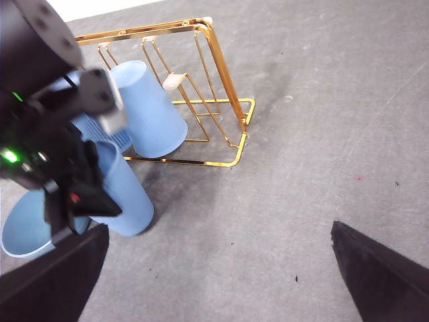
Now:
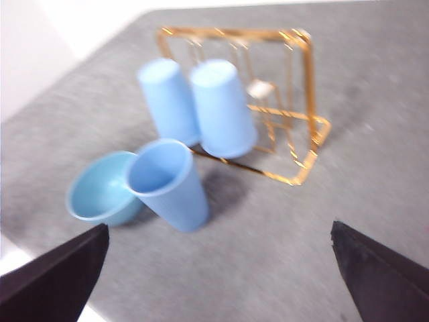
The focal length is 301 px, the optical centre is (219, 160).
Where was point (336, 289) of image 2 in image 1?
[285, 254]
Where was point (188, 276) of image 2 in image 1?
[145, 283]
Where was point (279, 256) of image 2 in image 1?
[229, 238]
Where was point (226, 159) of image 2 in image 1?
[163, 158]
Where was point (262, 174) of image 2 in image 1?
[200, 163]
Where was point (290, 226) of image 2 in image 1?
[235, 207]
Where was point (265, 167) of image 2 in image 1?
[202, 156]
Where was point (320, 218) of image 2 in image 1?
[260, 192]
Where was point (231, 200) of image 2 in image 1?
[175, 197]
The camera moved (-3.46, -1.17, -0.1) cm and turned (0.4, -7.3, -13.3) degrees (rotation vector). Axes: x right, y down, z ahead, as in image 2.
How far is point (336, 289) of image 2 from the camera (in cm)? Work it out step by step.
Same point in image 1: (285, 254)
Lens distortion: small
With the camera's turn undone = (285, 254) rotated by (-0.4, 7.3, 13.3) degrees = (302, 277)
Disparity in x = 302 − 336 = -34 px
Pixels from centre = 302 − 219 = 83 px
Depth = (focal length × move right − pixels from centre × move ahead) ÷ disparity = (301 × (-3.46) − 83 × (-0.1)) ÷ (-34) = (-1041.46 − (-8.3)) ÷ (-34) = -1033.16 ÷ (-34) = 30.4 cm
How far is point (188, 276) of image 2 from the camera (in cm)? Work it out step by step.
Same point in image 1: (145, 283)
Lens distortion: small
With the camera's turn undone = (145, 283) rotated by (-0.4, 7.3, 13.3) degrees = (159, 266)
Disparity in x = 159 − 188 = -29 px
Pixels from centre = 159 − 219 = -60 px
Depth = (focal length × move right − pixels from centre × move ahead) ÷ disparity = (301 × (-3.46) − (-60) × (-0.1)) ÷ (-29) = (-1041.46 − 6) ÷ (-29) = -1047.46 ÷ (-29) = 36.1 cm
